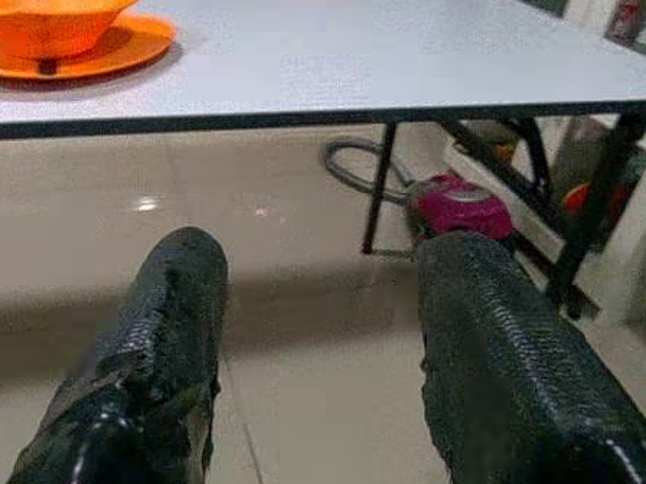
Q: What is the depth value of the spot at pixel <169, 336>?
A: about 67 millimetres
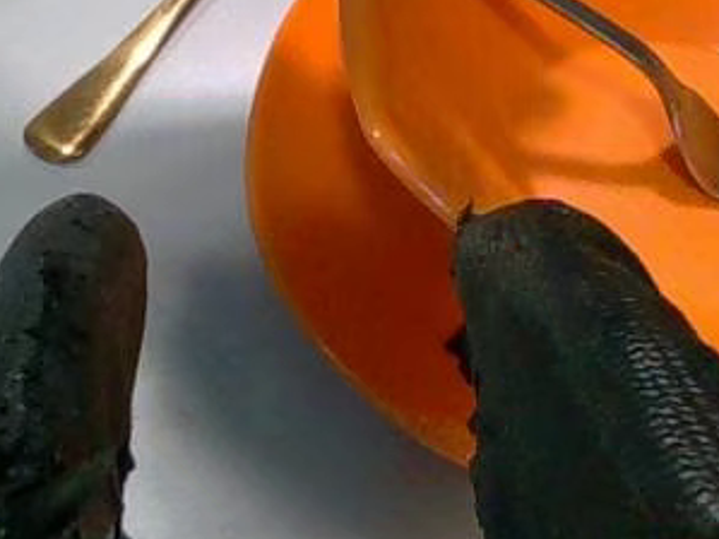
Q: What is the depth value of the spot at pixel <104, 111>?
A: about 258 millimetres
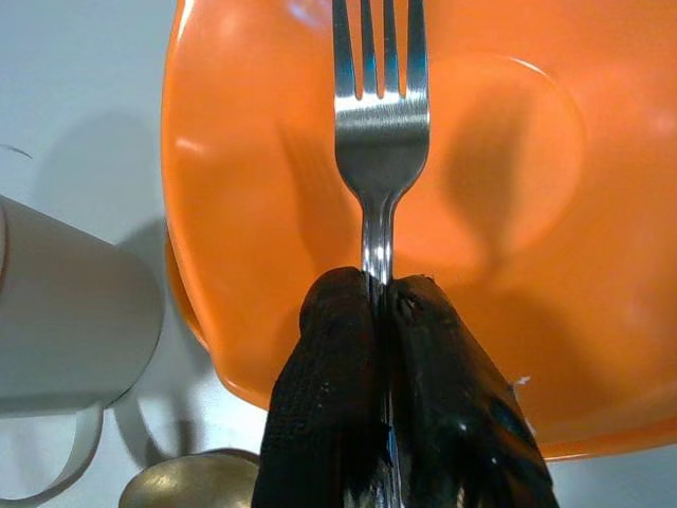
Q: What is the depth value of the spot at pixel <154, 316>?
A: about 203 millimetres
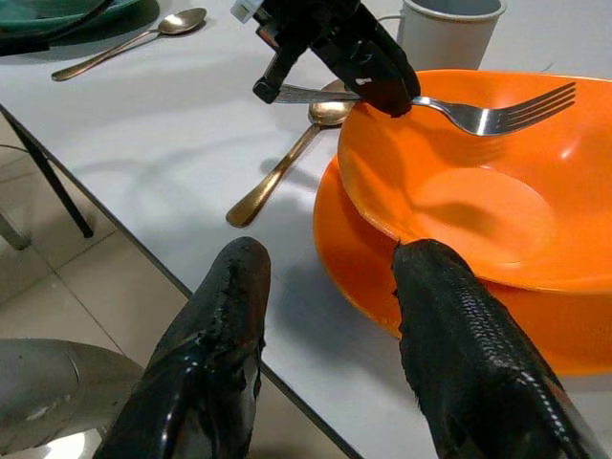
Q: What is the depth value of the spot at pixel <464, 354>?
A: about 61 millimetres
